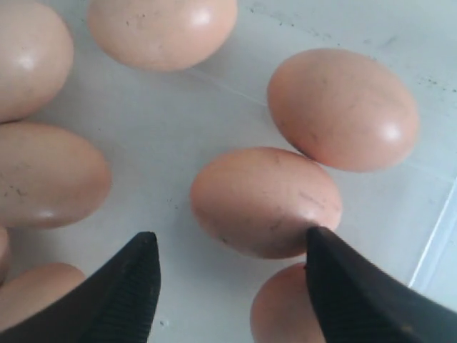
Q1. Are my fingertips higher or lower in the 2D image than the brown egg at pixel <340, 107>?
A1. lower

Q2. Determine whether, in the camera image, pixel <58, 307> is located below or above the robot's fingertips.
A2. below

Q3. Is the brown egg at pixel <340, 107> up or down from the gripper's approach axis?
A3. up

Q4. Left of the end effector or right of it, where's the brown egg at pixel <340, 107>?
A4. right

